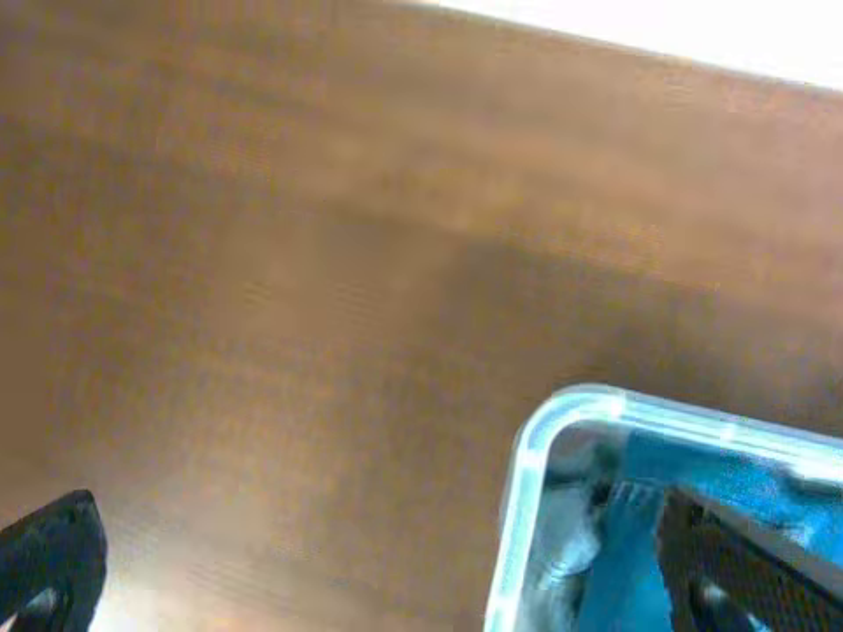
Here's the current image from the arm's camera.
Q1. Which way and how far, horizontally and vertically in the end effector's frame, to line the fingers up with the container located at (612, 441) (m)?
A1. You'd move 0.117 meters right and 0.113 meters down.

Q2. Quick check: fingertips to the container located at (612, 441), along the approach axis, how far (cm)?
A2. About 16.3 centimeters.

